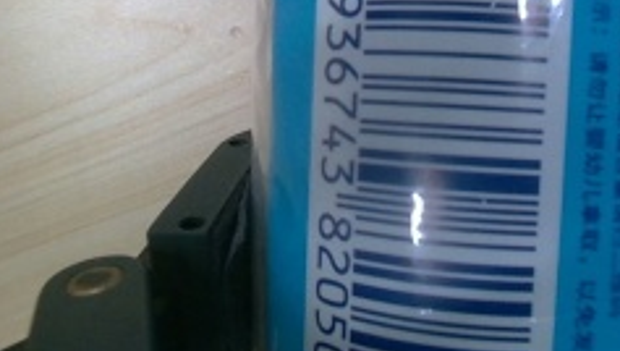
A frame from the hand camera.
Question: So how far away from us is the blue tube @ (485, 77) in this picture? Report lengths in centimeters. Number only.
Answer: 5.6

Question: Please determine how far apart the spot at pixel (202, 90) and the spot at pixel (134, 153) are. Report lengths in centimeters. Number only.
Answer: 2.9

